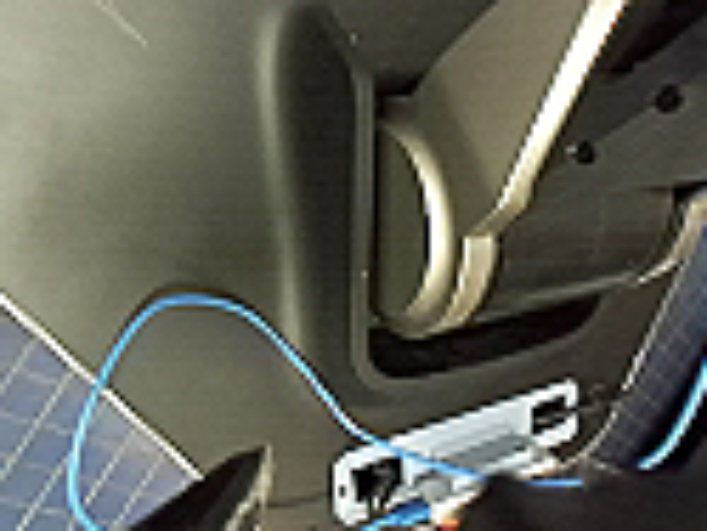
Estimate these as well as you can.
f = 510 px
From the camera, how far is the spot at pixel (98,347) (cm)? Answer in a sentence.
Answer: I'd estimate 24.6 cm.
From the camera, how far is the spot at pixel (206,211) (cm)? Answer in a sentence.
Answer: I'd estimate 25.9 cm.
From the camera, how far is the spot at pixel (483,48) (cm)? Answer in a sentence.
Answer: I'd estimate 20.4 cm.
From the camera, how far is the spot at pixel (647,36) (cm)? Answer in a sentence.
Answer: I'd estimate 18.3 cm.
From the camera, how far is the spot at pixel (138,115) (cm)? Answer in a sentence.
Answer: I'd estimate 23.9 cm.
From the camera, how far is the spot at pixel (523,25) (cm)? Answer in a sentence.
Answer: I'd estimate 18.9 cm.
